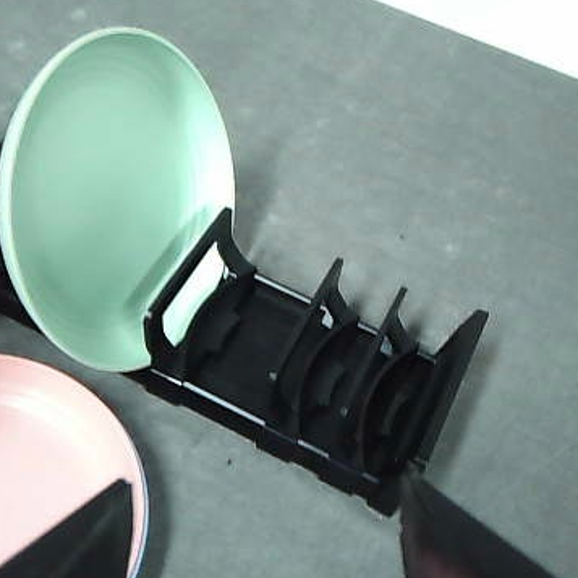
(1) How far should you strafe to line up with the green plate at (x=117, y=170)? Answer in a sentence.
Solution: Seen from the wrist camera, the green plate at (x=117, y=170) is offset from the fingertips by 91 mm to the left.
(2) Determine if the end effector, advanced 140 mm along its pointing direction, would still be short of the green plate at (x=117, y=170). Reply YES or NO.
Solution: YES
